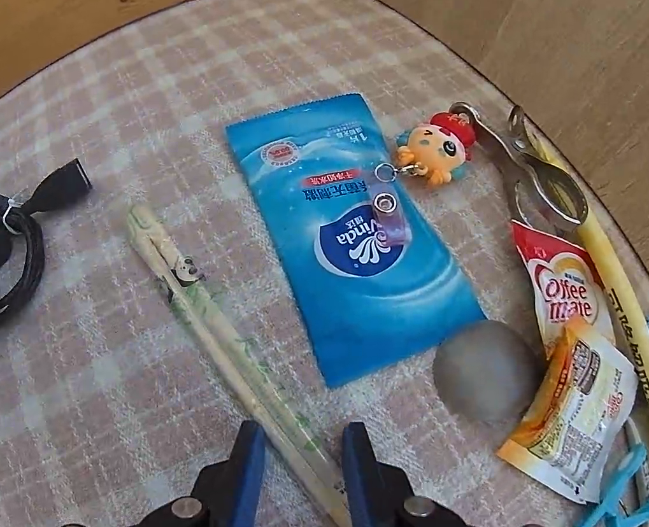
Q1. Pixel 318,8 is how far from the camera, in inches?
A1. 9.4 inches

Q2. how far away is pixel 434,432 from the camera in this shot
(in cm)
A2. 12.1 centimeters

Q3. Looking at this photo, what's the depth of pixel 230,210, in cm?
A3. 15.6 centimeters

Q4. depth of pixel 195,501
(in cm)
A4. 7.0 centimeters

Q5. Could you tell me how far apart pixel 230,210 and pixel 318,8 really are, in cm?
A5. 18.6 centimeters

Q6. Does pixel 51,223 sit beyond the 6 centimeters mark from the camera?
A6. yes

